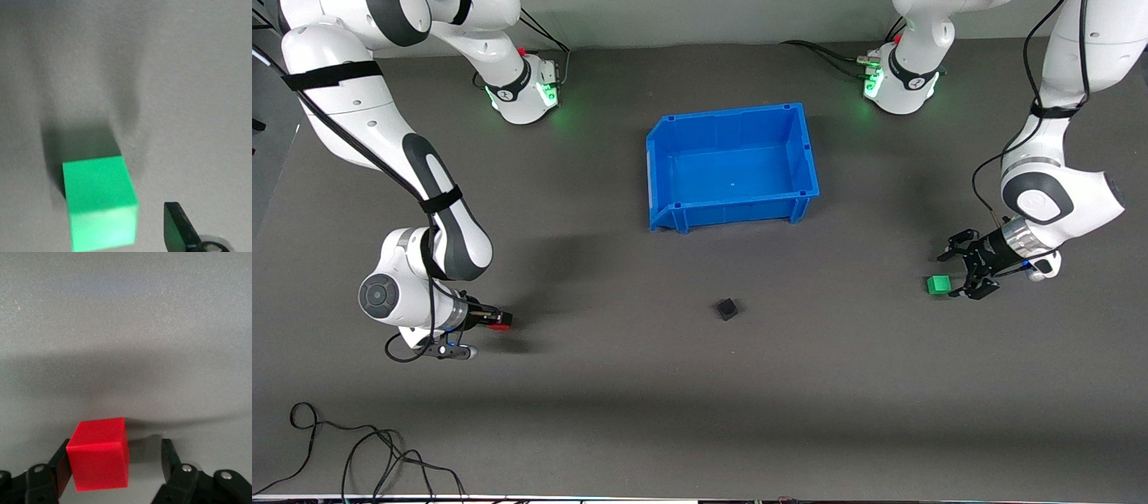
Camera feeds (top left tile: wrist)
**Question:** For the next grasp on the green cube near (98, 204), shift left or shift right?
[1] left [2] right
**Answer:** 2

